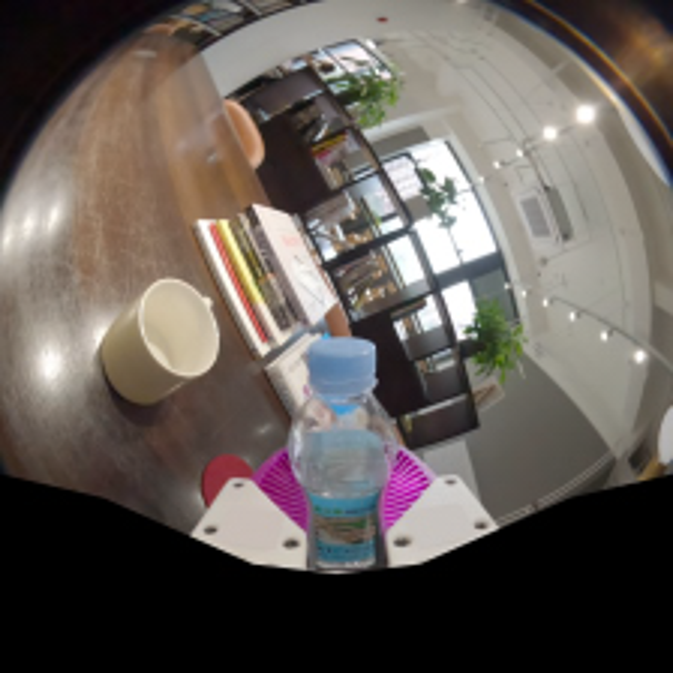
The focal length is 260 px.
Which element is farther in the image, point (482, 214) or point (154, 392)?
point (482, 214)

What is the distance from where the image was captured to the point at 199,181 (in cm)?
38.6

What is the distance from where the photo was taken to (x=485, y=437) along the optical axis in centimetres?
350.9

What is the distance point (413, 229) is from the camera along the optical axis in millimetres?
1386

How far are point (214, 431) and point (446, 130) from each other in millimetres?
6883

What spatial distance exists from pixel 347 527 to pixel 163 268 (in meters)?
0.330

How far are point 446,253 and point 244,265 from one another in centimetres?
597.3

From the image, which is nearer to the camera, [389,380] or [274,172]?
[274,172]

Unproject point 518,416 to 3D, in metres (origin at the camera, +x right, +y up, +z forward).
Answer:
(3.046, -1.355, 3.484)

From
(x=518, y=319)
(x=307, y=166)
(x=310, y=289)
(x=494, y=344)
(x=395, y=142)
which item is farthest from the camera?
(x=518, y=319)

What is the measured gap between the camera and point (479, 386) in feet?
5.973

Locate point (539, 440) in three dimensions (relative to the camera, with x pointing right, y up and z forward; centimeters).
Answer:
(308.7, -159.8, 283.8)

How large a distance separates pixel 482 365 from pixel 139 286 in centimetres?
197.7

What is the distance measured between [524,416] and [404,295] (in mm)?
3579

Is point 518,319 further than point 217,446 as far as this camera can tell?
Yes

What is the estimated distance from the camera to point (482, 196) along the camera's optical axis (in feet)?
15.203

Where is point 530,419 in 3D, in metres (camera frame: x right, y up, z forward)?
(3.185, -1.379, 3.280)

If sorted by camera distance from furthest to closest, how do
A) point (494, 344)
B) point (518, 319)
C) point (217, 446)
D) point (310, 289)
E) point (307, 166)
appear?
point (518, 319), point (494, 344), point (307, 166), point (310, 289), point (217, 446)

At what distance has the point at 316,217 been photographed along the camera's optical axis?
4.889 ft

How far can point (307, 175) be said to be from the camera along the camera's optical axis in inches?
52.70

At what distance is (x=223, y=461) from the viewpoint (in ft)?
0.830

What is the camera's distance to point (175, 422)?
0.220 m

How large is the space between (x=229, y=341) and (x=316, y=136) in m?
1.616
